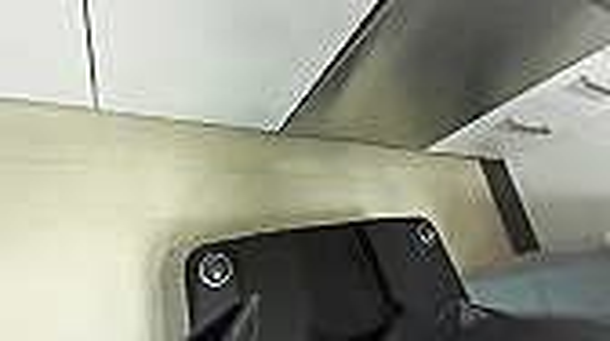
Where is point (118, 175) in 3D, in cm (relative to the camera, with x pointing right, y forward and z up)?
(-47.0, 83.1, -1.3)

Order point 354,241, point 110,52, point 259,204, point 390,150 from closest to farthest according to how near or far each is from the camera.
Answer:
point 110,52 → point 354,241 → point 259,204 → point 390,150

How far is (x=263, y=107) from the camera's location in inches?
34.65

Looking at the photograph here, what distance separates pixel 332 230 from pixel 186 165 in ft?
1.456

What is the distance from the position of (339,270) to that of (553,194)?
1127 millimetres

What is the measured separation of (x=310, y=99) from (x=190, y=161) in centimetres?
37.6

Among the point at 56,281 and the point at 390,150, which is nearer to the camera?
the point at 56,281

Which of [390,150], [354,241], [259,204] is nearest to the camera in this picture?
[354,241]

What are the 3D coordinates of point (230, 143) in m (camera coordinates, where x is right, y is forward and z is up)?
(-0.225, 1.001, 0.083)

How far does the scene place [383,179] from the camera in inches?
48.66

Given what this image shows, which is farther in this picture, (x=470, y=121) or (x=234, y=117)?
(x=470, y=121)

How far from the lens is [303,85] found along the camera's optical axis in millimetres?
817

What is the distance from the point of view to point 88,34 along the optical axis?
599 millimetres

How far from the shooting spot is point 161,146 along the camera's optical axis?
2.963ft

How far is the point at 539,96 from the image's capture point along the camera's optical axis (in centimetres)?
105.7

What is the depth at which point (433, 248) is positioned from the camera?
83.1 centimetres

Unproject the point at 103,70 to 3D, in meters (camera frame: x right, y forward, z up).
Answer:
(-0.415, 0.681, 0.207)

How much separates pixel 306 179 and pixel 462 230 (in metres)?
0.720

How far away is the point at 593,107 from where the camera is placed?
1176 millimetres

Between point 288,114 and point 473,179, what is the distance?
3.386 ft

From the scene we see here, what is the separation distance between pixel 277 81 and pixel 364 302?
0.538 meters

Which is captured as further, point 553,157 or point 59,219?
point 553,157

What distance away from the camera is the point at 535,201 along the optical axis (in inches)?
54.82
